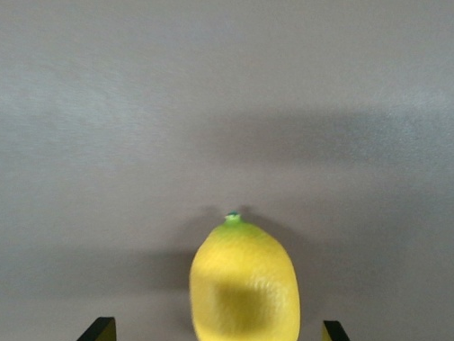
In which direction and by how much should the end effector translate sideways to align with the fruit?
right 0.5 inches

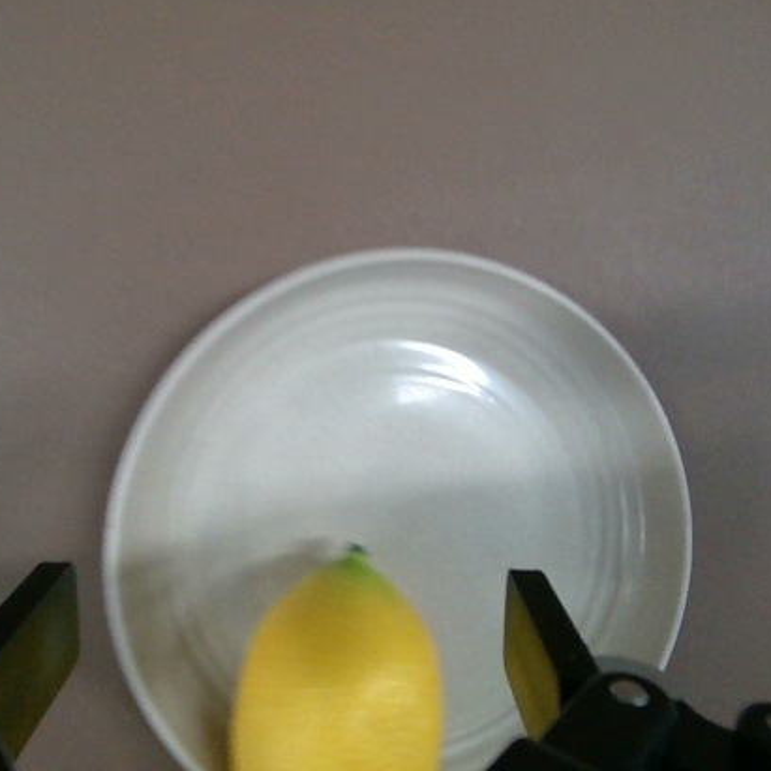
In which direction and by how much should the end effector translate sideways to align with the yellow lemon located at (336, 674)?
right 0.4 inches

